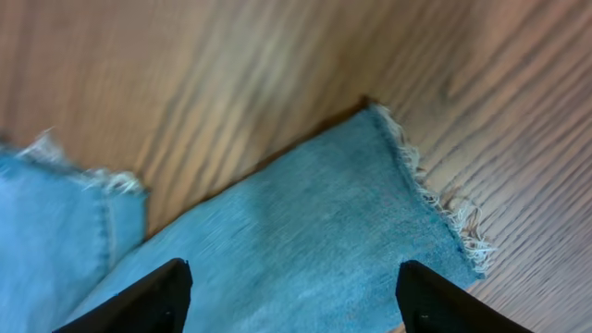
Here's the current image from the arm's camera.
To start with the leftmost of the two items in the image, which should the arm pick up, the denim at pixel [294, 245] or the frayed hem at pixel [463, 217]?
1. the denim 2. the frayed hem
1
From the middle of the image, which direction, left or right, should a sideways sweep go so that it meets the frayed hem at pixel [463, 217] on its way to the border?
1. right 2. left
1
